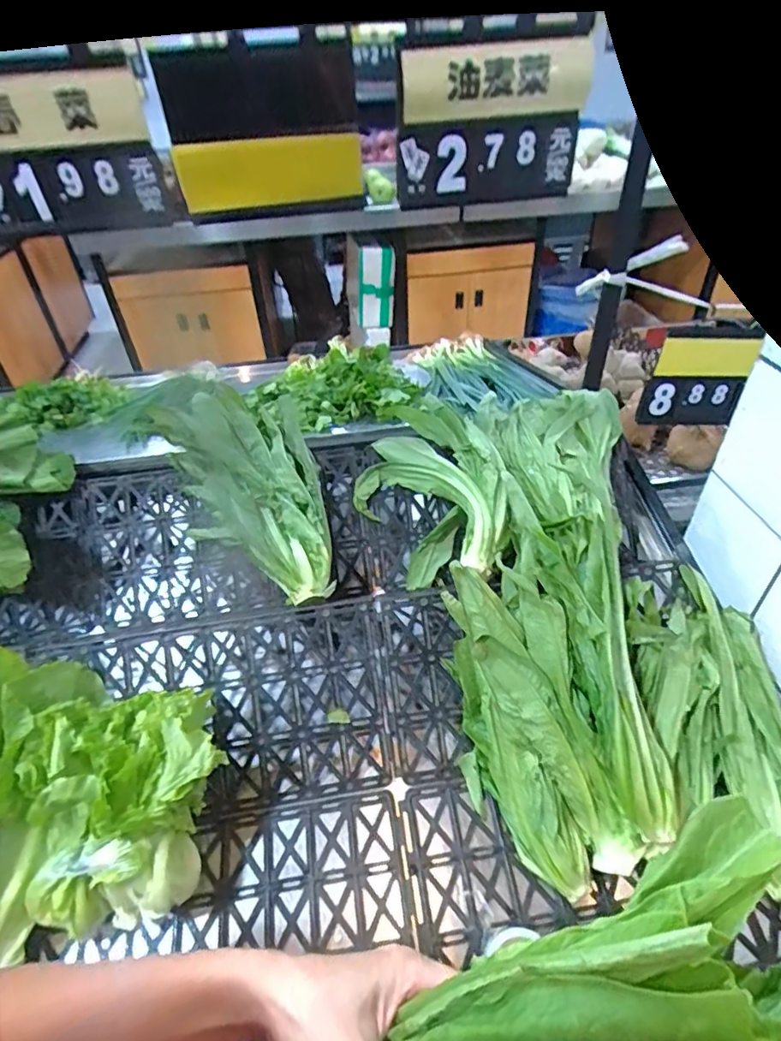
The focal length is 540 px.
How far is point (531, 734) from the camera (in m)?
0.514
